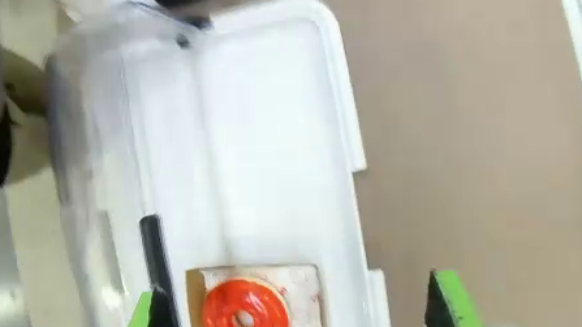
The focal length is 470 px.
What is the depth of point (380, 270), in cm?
44.1
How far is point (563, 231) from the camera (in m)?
0.411
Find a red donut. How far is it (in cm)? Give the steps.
Location: (246, 321)
Opposite edges: (203, 319), (288, 319)
Size in pixels = 288 − 203 = 85 px
True size ≈ 8.8 cm
Distance from the camera = focal length × true size ÷ size in pixels = 470 × 8.8 ÷ 85 = 48.7 cm
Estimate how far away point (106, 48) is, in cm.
33.9
